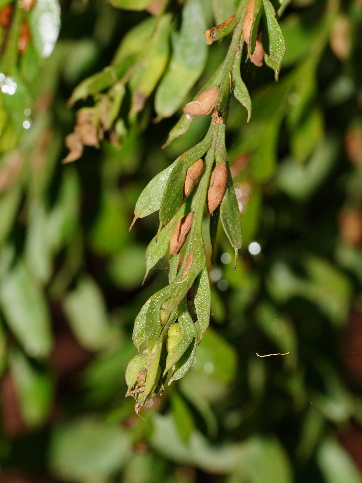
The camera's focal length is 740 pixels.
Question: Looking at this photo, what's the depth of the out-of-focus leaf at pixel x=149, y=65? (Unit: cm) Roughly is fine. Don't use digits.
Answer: eleven centimetres

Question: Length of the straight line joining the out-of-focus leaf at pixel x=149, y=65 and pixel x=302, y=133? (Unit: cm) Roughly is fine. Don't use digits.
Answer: four centimetres

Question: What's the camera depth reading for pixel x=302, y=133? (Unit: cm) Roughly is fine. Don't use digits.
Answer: thirteen centimetres

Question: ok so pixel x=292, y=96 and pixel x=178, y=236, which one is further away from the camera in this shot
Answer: pixel x=292, y=96

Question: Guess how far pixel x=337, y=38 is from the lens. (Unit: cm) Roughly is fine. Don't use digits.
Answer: thirteen centimetres

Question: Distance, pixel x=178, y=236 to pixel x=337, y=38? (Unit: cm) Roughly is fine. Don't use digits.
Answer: seven centimetres

